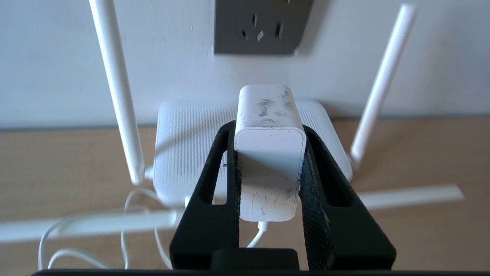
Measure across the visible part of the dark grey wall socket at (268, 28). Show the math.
Actual size: about 9.2 cm
Opposite edges: (214, 28), (306, 28)
Size in the image = 306 - 214 = 92 px
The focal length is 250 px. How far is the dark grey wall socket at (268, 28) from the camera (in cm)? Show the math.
Distance = focal length * actual size / size in the image = 250 * 9.2 / 92 = 25.0 cm
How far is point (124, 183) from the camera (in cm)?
26.7
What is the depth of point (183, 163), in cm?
24.5
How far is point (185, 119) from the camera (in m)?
0.28
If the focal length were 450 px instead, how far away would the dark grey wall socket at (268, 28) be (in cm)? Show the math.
Distance = focal length * actual size / size in the image = 450 * 9.2 / 92 = 45.0 cm
